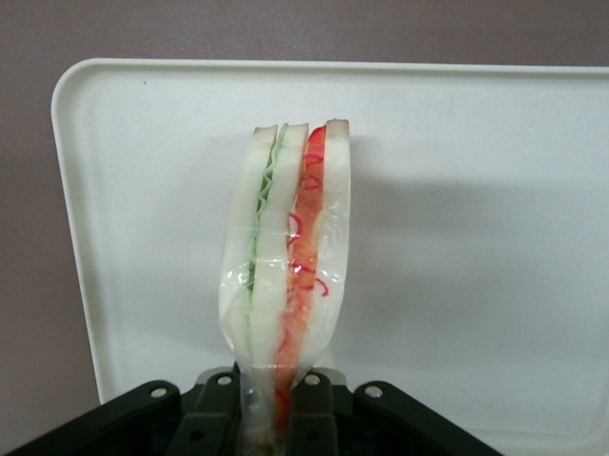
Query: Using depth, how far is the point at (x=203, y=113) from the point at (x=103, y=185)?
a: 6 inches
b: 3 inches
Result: b
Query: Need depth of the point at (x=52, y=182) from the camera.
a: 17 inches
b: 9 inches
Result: b
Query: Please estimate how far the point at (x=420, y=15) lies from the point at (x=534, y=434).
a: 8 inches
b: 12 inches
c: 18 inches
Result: b
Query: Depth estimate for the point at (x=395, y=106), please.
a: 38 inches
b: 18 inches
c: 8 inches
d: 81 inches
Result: c
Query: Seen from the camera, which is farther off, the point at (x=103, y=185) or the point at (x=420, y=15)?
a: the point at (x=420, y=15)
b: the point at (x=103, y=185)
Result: b
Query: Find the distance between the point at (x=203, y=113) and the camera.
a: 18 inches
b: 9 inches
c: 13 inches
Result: b
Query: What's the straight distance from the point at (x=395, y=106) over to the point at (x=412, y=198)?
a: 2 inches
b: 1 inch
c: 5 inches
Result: a
